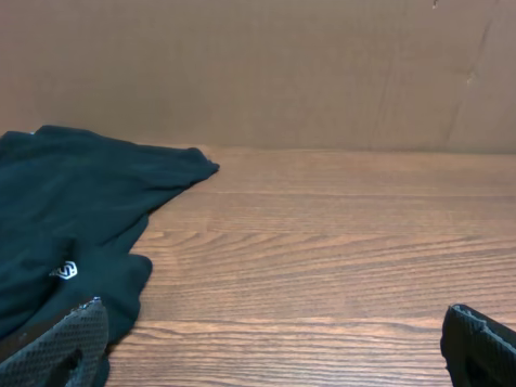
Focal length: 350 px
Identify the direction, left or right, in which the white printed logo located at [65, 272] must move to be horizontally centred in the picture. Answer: right
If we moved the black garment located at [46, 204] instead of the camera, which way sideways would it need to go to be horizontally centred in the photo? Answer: right
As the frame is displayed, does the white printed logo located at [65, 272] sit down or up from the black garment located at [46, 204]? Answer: down
